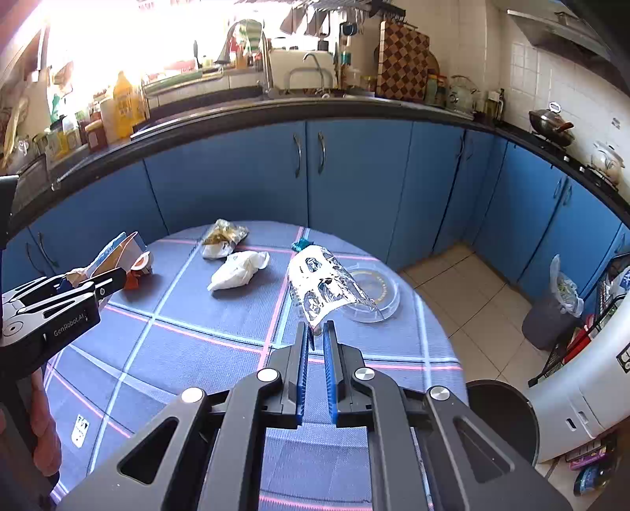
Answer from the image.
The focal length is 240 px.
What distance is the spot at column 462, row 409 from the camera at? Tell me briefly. About 5.1 centimetres.
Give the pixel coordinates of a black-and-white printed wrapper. column 323, row 287
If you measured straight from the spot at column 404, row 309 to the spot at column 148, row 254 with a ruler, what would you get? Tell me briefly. Estimated: 36.5 centimetres.
